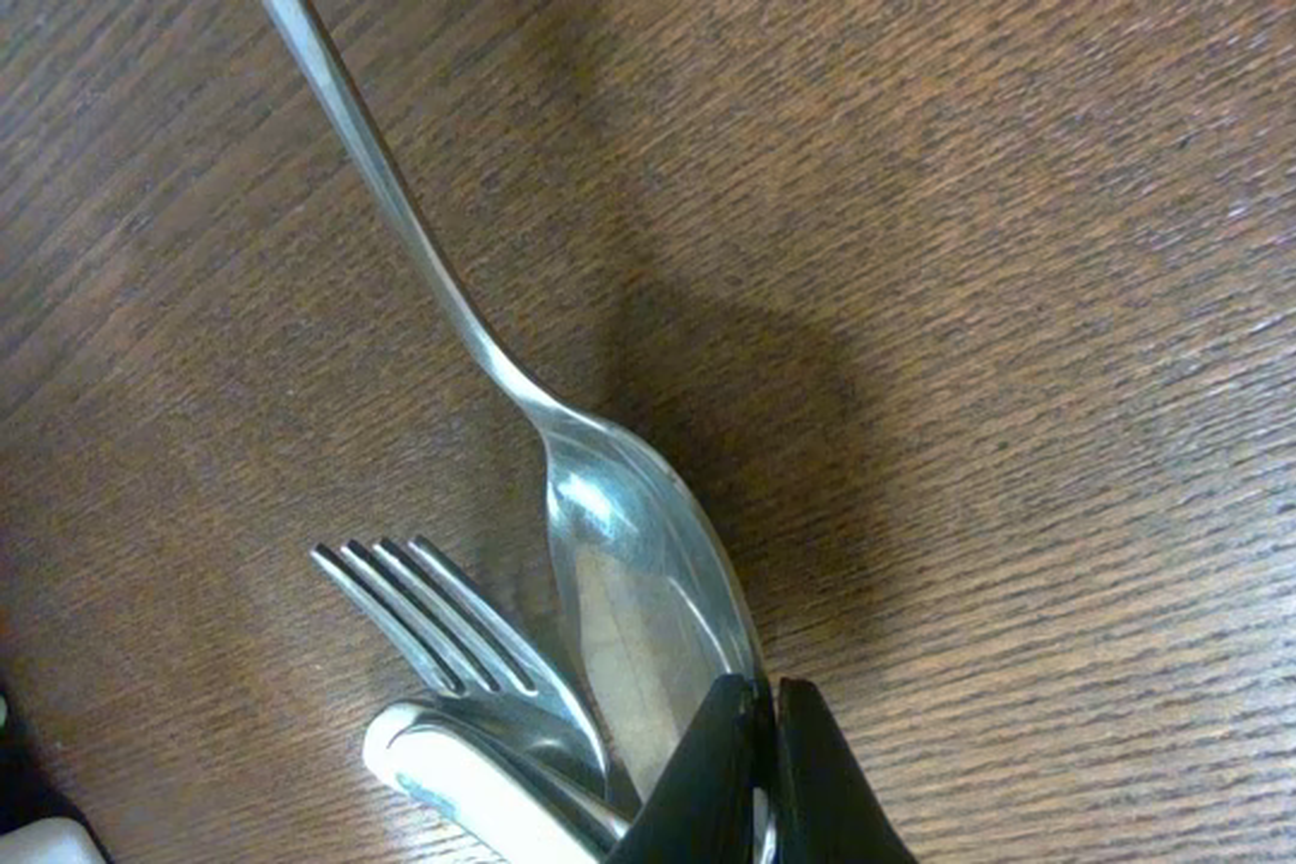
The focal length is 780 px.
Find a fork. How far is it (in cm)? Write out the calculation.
Position in the image: (483, 668)
Edge pixels: (363, 545), (609, 798)
Size in the image = sqrt((609 - 363)^2 + (798 - 545)^2) = 353 px
Real size ≈ 5.8 cm
Depth = focal length * real size / size in the image = 780 * 5.8 / 353 = 12.8 cm
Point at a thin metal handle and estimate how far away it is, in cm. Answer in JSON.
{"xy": [344, 109], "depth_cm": 10.9}
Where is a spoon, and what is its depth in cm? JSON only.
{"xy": [658, 625], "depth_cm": 11.0}
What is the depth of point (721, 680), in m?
0.09
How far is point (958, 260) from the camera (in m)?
0.09
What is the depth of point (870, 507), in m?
0.10
